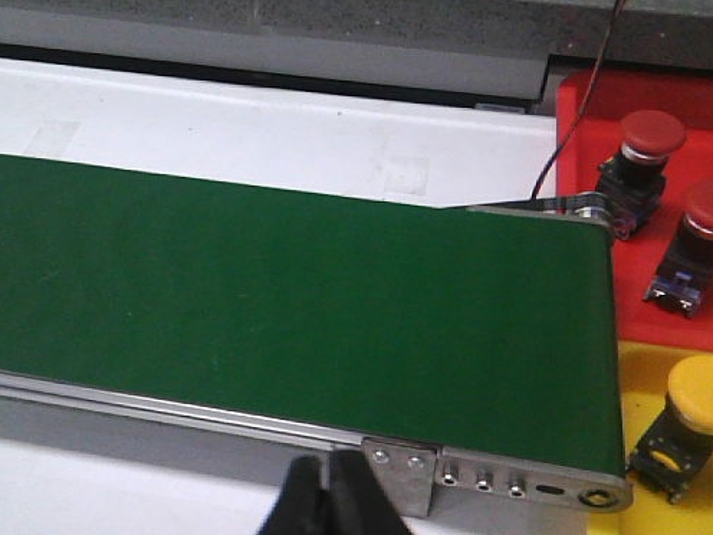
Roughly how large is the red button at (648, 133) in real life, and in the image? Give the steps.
Real span ~ 3.4 cm
Edges: (623, 133), (684, 133)
Span in pixels = 684 - 623 = 61 px
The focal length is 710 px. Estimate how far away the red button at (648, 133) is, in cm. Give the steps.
Depth = focal length * real span / span in pixels = 710 * 3.4 / 61 = 39.6 cm
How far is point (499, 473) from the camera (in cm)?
30.2
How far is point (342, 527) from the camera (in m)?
0.091
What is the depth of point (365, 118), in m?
0.564
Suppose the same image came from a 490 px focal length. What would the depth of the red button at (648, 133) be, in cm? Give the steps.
Depth = focal length * real span / span in pixels = 490 * 3.4 / 61 = 27.3 cm
